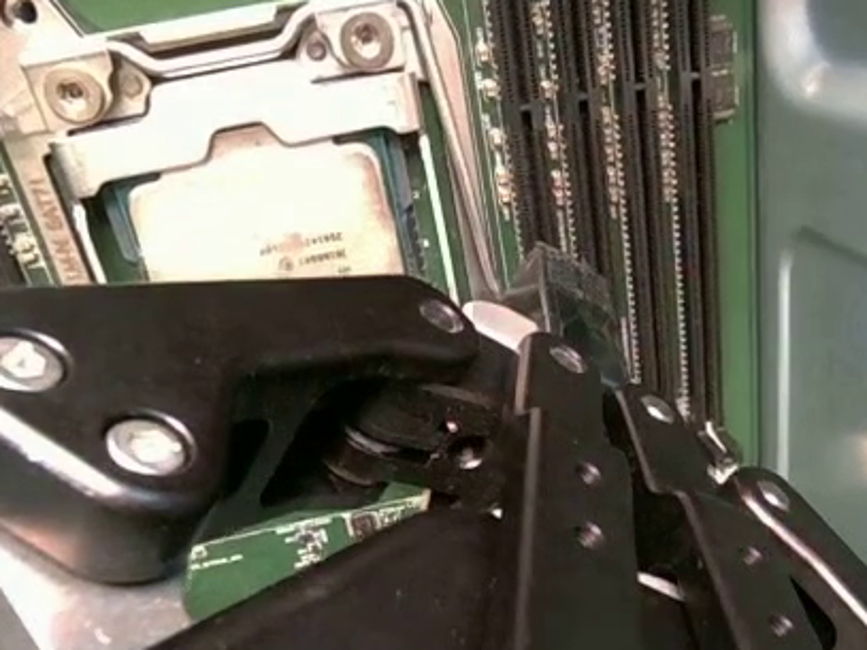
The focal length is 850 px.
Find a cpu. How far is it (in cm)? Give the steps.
Position in the image: (254, 207)
Endpoints: (129, 208), (388, 200)
Apparent span = √((388 - 129)² + (208 - 200)²) = 259 px
Physical span ≈ 4.4 cm
Depth = focal length · physical span / apparent span = 850 · 4.4 / 259 = 14.4 cm
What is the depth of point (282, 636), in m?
0.069
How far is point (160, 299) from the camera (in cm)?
9.0
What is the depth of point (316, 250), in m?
0.149
